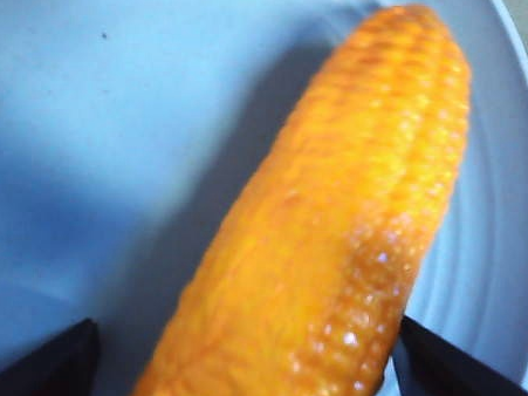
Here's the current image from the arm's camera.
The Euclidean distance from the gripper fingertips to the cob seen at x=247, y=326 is 2.3 cm.
